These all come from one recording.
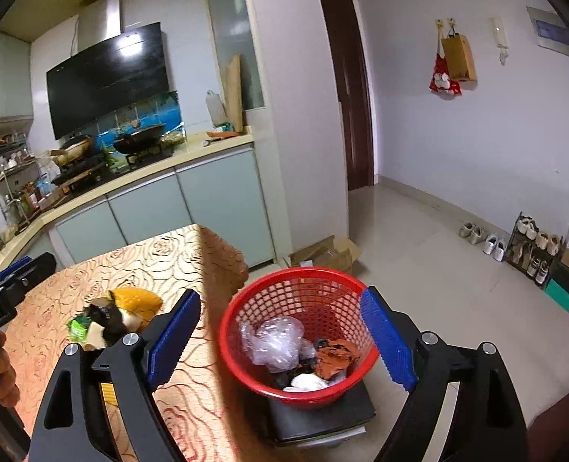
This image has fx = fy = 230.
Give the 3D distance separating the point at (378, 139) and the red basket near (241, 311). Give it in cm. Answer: about 224 cm
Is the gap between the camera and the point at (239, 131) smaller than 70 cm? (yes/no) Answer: no
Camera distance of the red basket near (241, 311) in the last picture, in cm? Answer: about 31 cm
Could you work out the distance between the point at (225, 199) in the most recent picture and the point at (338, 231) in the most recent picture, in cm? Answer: about 58 cm
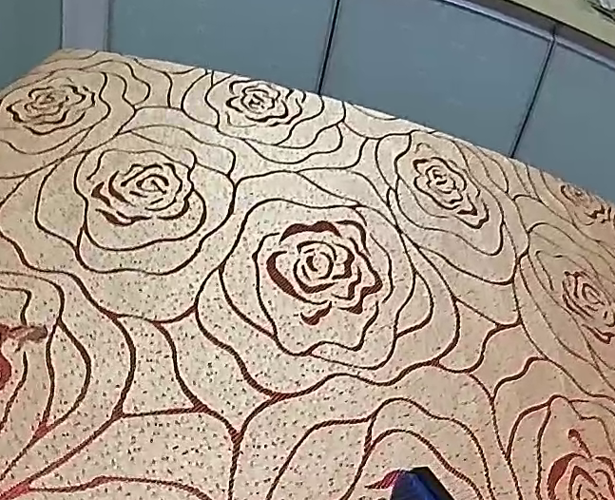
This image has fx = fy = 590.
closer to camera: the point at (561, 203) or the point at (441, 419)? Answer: the point at (441, 419)
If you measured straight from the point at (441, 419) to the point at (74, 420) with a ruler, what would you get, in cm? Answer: about 14 cm
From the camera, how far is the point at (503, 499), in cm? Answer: about 20 cm
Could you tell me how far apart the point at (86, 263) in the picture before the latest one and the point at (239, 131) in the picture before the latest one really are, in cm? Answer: about 87 cm
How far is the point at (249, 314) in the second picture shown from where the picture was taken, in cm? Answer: about 24 cm
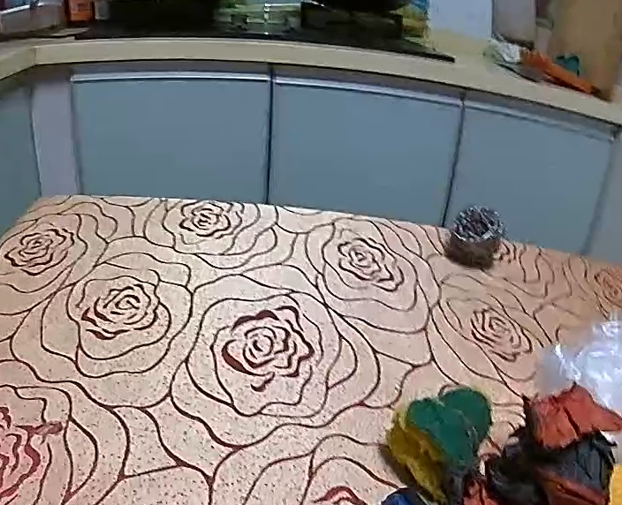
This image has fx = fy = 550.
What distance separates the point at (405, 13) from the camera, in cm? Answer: about 141 cm
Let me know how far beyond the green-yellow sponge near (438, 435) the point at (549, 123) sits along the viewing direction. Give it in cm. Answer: about 79 cm
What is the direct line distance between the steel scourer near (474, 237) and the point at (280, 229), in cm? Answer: about 16 cm
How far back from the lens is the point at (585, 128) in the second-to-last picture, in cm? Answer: about 96 cm
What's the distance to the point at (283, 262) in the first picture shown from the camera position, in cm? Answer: about 129 cm
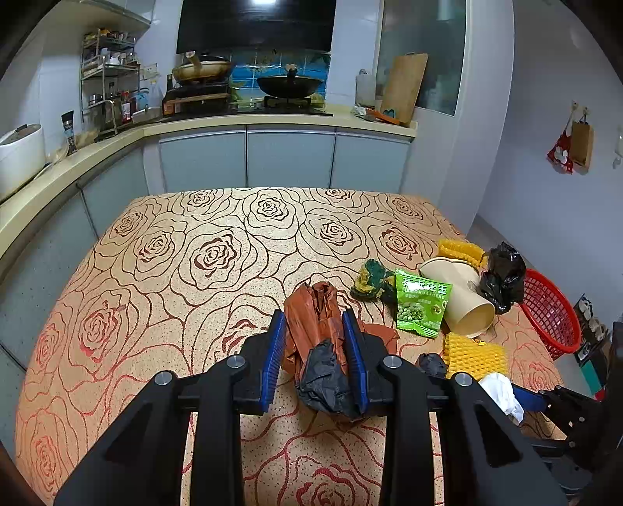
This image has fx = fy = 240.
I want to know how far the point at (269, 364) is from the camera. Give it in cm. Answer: about 8 cm
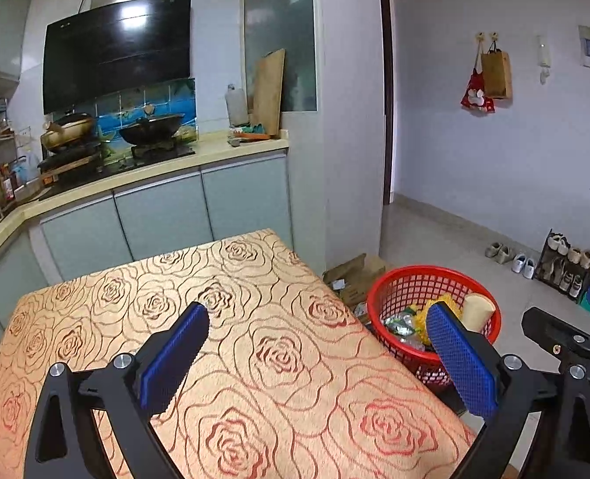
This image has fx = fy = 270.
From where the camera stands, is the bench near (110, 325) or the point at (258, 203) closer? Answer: the bench near (110, 325)
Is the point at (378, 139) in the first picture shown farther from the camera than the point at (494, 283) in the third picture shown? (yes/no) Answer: yes
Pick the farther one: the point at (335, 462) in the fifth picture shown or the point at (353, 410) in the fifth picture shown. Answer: the point at (353, 410) in the fifth picture shown
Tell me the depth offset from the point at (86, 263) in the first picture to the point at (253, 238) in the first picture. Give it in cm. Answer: about 83 cm
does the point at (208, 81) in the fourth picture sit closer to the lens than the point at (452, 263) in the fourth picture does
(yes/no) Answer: no
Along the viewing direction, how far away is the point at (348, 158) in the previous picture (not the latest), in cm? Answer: about 97 cm
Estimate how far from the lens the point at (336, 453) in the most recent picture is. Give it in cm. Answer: about 18 cm
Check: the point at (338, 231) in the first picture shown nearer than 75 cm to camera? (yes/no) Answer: no
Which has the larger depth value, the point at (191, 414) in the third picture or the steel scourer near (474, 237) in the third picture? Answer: the steel scourer near (474, 237) in the third picture
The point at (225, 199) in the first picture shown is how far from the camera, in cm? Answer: about 111 cm
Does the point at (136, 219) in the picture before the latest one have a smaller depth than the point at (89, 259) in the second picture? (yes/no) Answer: no
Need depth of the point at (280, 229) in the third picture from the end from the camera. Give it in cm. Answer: about 47 cm
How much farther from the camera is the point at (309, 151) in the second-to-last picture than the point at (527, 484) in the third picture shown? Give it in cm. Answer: 71 cm
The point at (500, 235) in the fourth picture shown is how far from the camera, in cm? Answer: about 176 cm
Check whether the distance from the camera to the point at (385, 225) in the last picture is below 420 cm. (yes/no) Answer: yes
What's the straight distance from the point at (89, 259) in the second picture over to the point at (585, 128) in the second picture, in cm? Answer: about 97 cm
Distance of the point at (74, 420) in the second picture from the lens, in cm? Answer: about 18 cm
